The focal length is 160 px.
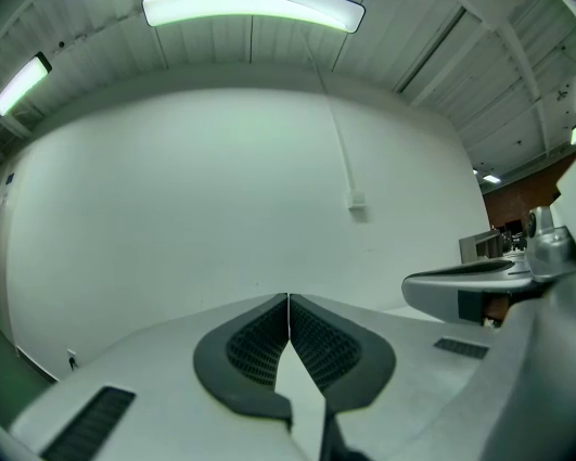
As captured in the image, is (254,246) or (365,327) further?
(254,246)

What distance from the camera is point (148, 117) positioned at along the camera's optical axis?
0.701 meters

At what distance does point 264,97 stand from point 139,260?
117.1cm

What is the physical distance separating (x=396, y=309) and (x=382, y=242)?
36.0 cm

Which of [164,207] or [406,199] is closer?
[164,207]

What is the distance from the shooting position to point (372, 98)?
3.556 feet

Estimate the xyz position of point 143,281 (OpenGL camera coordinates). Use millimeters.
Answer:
(-631, -239, -580)

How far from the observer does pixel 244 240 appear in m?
0.695

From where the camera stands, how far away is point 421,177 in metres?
0.987

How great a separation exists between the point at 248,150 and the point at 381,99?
53.74 inches

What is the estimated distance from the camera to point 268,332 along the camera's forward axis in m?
0.090

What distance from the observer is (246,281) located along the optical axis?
664 mm

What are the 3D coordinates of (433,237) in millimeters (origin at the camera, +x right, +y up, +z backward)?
(981, -66, -901)

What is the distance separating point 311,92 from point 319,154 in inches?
23.04

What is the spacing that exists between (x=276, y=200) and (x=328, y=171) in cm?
33.3

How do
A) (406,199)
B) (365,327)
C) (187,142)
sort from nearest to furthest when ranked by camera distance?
(365,327)
(187,142)
(406,199)

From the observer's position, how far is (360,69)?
3.428ft

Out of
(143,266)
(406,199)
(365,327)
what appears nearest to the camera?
(365,327)

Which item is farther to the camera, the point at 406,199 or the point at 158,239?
the point at 406,199

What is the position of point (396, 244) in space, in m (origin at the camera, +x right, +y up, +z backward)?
(0.608, -0.089, -0.829)

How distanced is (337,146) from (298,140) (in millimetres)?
242

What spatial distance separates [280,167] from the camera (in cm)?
78.7

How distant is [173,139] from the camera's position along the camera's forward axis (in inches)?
27.98
